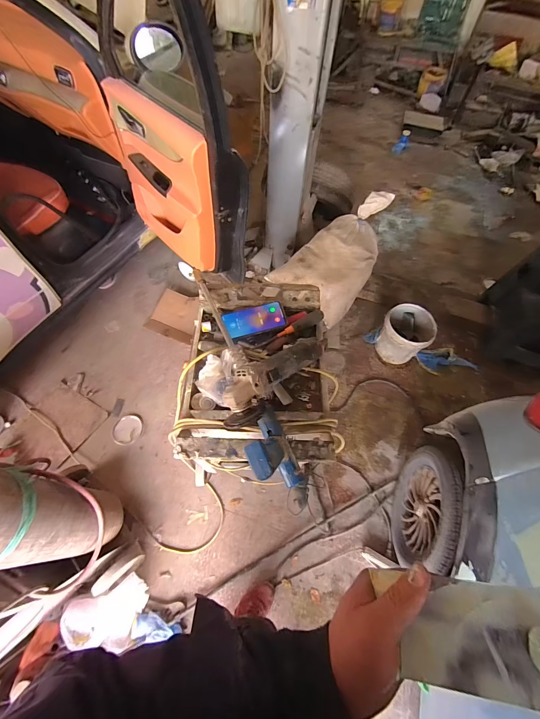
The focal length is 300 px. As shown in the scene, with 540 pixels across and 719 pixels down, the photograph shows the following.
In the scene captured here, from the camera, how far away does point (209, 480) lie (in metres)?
1.421

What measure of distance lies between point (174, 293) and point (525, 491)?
1760mm

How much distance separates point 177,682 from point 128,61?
186.9cm

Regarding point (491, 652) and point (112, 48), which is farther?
point (112, 48)

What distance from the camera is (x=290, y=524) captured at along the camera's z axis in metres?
1.351

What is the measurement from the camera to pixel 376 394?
1689 mm

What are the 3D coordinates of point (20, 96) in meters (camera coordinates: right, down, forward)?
(-1.243, -1.311, 1.515)

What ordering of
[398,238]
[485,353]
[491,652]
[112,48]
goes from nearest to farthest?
[491,652], [112,48], [485,353], [398,238]

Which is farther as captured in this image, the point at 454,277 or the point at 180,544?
the point at 454,277

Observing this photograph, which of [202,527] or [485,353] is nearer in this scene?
[202,527]

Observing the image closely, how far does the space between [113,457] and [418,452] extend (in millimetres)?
1417

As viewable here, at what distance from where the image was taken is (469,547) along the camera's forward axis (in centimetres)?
81.2

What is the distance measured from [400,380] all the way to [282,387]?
49.10 inches

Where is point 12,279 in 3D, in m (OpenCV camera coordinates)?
(-1.063, -0.330, 1.258)

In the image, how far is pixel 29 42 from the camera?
118.3cm

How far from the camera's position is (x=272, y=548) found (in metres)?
1.303

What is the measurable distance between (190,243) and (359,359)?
114.3cm

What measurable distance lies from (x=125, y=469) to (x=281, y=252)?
1.443m

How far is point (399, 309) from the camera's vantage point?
1723mm

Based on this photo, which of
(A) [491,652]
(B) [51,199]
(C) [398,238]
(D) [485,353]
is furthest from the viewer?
(C) [398,238]

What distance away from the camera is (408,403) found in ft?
5.591

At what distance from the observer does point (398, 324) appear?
5.757ft

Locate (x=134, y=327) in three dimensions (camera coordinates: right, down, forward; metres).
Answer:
(-0.791, -0.188, 1.778)
